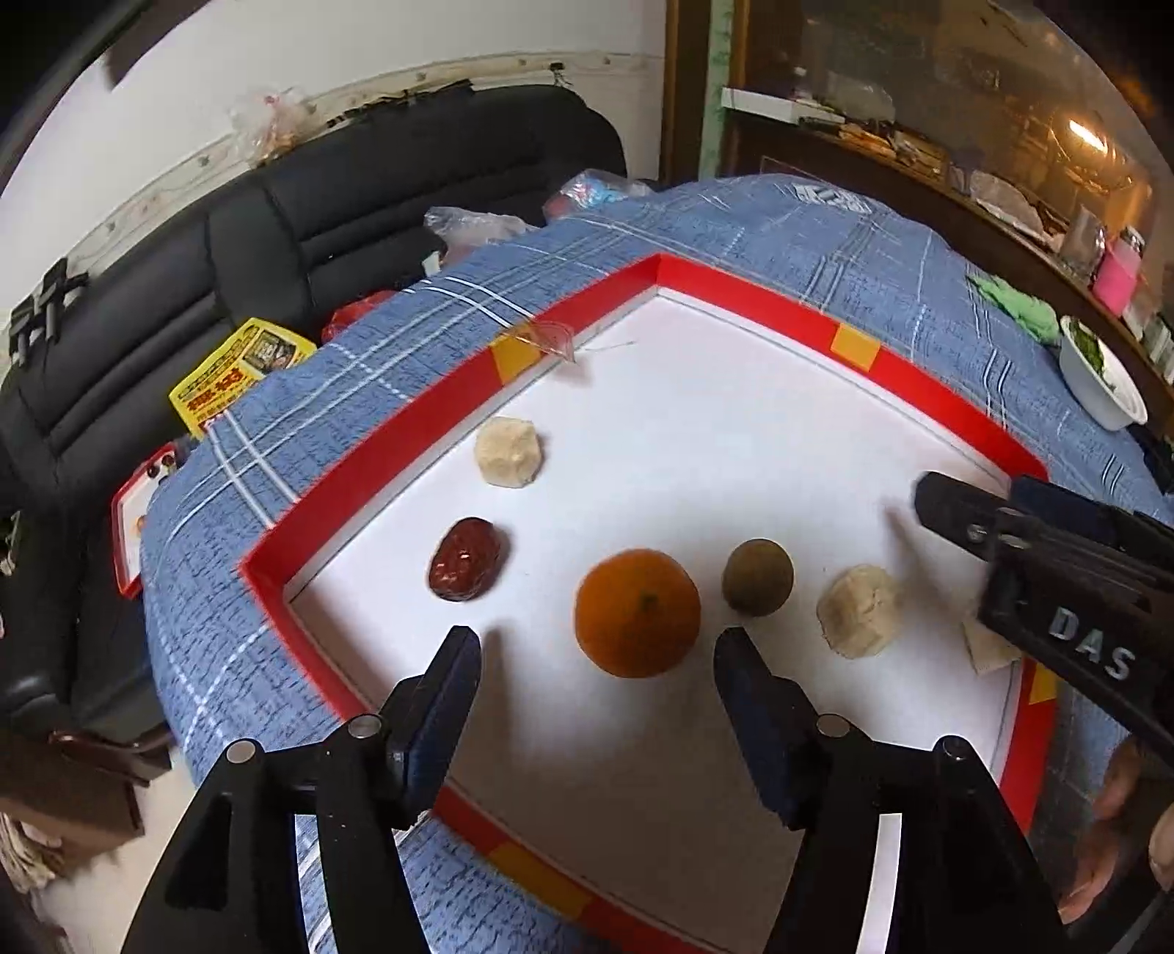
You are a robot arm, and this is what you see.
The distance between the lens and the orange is 10.3 cm.
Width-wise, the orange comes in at 3.2 cm.
